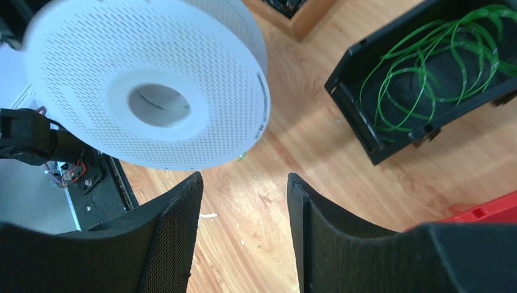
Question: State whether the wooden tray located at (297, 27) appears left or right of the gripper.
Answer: right

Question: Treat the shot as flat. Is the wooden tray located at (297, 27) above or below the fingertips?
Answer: above

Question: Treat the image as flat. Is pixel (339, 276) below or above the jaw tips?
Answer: below

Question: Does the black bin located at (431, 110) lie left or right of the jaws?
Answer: right

